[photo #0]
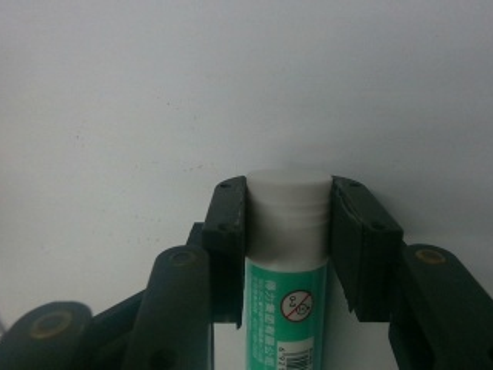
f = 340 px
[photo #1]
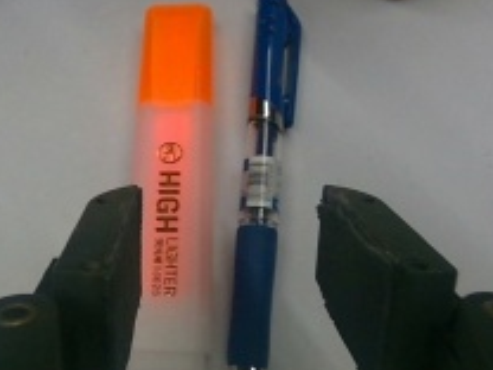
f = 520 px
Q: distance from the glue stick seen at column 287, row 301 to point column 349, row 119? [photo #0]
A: 5.7 cm
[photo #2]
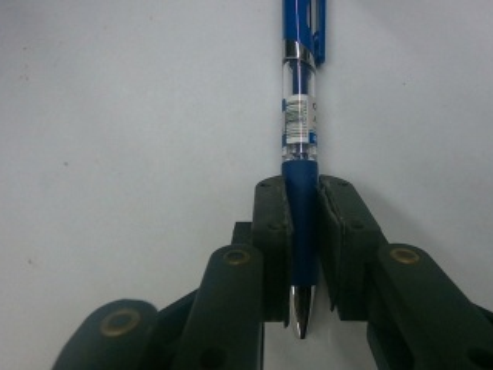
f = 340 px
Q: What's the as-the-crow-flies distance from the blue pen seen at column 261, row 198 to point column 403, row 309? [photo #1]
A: 8.0 cm
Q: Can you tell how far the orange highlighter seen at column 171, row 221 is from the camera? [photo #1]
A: 14.6 cm
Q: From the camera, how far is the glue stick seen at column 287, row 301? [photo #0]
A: 8.0 cm
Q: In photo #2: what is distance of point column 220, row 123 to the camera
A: 12.6 cm
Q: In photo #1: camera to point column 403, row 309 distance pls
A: 7.4 cm
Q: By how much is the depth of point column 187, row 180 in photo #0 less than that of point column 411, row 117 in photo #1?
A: 4.3 cm
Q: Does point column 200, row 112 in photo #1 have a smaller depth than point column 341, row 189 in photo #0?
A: nope
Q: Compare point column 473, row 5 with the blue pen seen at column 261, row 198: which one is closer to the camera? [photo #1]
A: the blue pen seen at column 261, row 198
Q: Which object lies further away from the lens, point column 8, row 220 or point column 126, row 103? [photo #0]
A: point column 8, row 220
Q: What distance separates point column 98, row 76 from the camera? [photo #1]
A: 17.8 cm
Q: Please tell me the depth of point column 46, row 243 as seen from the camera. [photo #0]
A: 16.6 cm
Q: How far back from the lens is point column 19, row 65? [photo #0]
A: 15.3 cm
